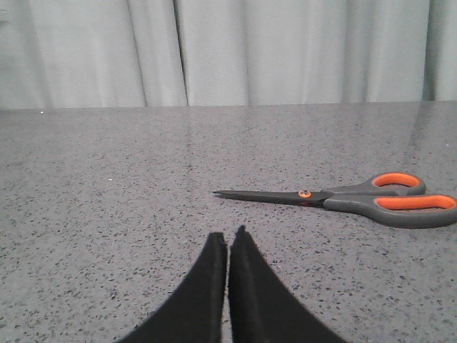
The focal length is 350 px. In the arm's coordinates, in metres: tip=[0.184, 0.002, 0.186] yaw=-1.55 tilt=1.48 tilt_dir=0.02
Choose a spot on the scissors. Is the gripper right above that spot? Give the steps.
Scissors: pixel (389, 198)
Where the gripper would land: below the picture
Offset right in the picture ≈ 0.134 m
Offset up in the picture ≈ 0.156 m
Picture right, in the arm's axes = (cos(yaw), sin(yaw)) = (cos(-1.55), sin(-1.55)) = (0.021, -1.000)
Picture up, in the arm's axes = (-sin(yaw), cos(yaw)) = (1.000, 0.021)
Move = offset right × picture right + offset up × picture up = 0.134 × (0.021, -1.000) + 0.156 × (1.000, 0.021) = (0.159, -0.131) m
New position = tip + move = (0.184, 0.002) + (0.159, -0.131) = (0.343, -0.129) m
Length of the move = √(0.159² + (-0.131)²) = 0.206 m
Lined up (within 0.02 m)? 0.206 ≥ 0.02, so no
